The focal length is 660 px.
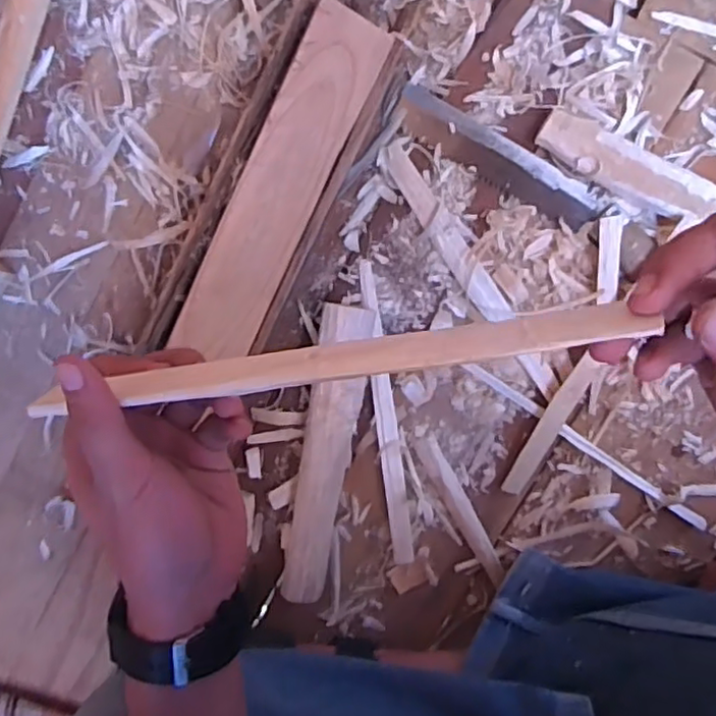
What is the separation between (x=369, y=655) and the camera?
21.62 inches

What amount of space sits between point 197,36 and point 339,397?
31.2 cm

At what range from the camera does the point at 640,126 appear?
52.4 centimetres

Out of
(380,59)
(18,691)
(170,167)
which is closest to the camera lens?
(380,59)

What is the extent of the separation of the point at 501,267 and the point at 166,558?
0.368 m

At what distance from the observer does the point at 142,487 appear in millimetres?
273

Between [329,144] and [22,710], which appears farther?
[22,710]

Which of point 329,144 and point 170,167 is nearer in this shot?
point 329,144

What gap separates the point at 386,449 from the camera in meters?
0.558

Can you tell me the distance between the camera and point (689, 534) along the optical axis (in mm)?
563

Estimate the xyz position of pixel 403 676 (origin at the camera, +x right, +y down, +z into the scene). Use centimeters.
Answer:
(3.2, 22.5, 46.7)

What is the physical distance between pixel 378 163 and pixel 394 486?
0.267 metres

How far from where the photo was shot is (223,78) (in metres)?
0.539

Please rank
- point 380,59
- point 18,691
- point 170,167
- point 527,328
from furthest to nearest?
point 18,691 → point 170,167 → point 380,59 → point 527,328

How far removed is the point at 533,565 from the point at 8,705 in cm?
48.7

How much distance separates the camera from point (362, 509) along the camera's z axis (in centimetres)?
57.2

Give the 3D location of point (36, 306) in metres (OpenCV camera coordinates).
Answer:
(-0.275, -0.044, 0.563)

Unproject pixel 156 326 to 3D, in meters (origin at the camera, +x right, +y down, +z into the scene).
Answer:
(-0.157, -0.025, 0.513)

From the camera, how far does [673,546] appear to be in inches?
22.27

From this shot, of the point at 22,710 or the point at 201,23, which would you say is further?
the point at 22,710

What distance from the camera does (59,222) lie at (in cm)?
55.3

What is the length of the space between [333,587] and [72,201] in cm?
39.8

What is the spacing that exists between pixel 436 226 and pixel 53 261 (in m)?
0.323
